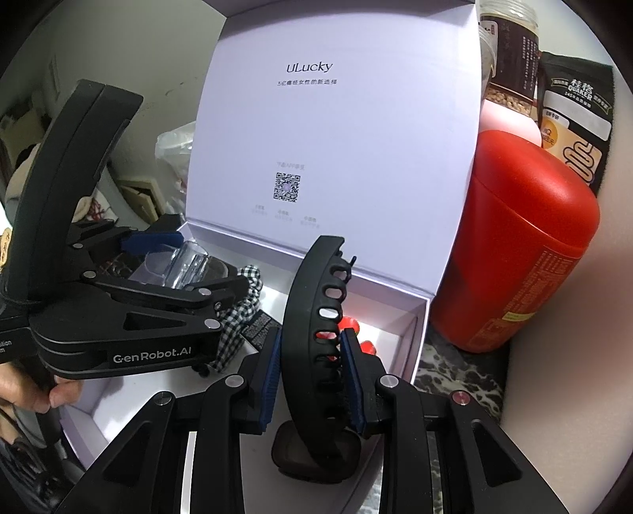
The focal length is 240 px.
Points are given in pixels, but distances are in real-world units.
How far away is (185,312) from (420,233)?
13.3 centimetres

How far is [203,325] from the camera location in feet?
0.31

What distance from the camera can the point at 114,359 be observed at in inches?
2.49

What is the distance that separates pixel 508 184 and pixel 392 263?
8.5 centimetres

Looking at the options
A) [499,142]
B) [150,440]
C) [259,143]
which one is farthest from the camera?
[259,143]

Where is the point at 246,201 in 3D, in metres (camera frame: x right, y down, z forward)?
(-0.050, -0.052, 0.175)

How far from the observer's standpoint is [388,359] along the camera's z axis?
0.17 m

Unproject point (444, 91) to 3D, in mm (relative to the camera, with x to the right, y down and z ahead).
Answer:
(76, -103, 97)

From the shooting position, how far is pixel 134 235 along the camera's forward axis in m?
0.14

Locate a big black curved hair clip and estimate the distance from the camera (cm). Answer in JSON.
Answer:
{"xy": [312, 316], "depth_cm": 11.8}

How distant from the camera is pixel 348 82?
0.12 m

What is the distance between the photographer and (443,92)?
9.8cm

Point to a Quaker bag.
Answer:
(574, 114)

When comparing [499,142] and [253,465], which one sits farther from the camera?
[253,465]

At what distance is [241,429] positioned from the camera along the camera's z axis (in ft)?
0.21

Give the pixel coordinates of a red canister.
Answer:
(522, 257)

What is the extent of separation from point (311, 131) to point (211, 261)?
0.11 metres

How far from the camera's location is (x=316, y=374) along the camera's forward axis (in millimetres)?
104

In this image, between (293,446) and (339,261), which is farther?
(339,261)

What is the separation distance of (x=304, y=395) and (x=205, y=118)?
22.3 centimetres
